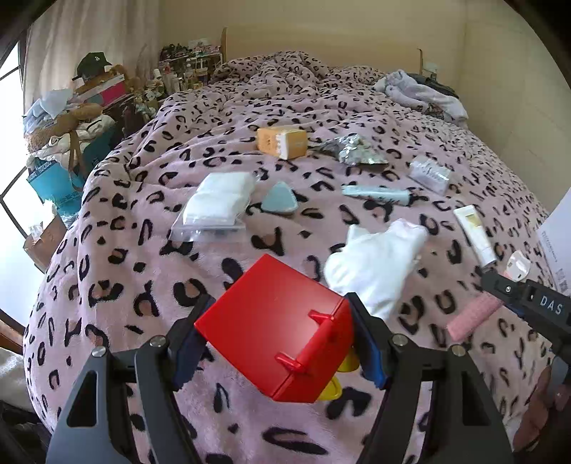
1. The surface at <278, 142> is how far from the surface at <423, 201>?
10.0 inches
2. What depth does the camera see the surface at <427, 114> at?
31.3 inches
3. Does the surface at <303, 400> appear deeper in the image than the surface at <161, 164>?
nope
4. Which of these two is further from the camera: the surface at <299, 80>, the surface at <278, 142>?
the surface at <299, 80>
5. Estimate the camera's range to the surface at <423, 201>.
11.5 inches
6. The surface at <324, 135> — depth?
17.2 inches
